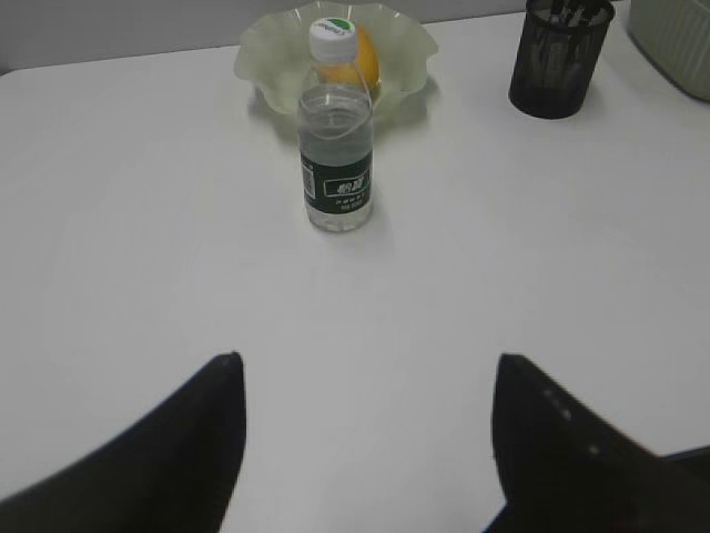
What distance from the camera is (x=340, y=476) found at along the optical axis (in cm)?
33.8

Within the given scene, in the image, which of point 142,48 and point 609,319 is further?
point 142,48

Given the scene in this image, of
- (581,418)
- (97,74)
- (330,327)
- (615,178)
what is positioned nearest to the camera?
(581,418)

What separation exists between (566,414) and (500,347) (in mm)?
317

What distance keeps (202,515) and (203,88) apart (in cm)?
58.9

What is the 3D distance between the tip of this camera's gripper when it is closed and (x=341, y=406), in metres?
0.259

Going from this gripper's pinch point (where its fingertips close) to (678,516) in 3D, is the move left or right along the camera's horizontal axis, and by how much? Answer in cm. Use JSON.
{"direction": "right", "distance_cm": 3.5}

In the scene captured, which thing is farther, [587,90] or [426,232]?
[587,90]

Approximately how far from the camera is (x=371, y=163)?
0.440m

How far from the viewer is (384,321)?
0.411 meters

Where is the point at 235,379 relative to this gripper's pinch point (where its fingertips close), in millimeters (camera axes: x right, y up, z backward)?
(-27, 5, 9)

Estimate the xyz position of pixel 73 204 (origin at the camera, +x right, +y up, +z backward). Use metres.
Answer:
(-0.256, 0.038, -0.500)

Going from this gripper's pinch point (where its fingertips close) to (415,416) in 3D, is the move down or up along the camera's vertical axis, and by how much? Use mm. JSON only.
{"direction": "down", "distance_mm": 81}

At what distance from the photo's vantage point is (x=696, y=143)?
1.775 ft

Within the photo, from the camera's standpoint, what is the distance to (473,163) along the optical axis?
528 mm

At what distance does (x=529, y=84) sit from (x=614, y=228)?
0.582 ft

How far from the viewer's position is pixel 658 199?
0.492 m

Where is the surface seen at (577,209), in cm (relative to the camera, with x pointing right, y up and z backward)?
(19.6, 3.3, -48.5)

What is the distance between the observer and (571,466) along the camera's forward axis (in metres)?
0.079

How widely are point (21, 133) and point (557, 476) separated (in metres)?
0.633

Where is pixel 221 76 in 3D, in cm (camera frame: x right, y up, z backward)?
(-15.5, 19.8, -63.5)

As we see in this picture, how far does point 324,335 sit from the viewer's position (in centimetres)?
40.4

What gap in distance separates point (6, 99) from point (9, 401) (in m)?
0.389

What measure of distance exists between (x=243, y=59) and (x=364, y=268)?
0.269m

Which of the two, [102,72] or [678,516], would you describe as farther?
[102,72]

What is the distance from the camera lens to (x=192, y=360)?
39.3 centimetres

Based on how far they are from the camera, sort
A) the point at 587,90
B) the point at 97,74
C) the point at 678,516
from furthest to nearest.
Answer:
the point at 97,74 → the point at 587,90 → the point at 678,516
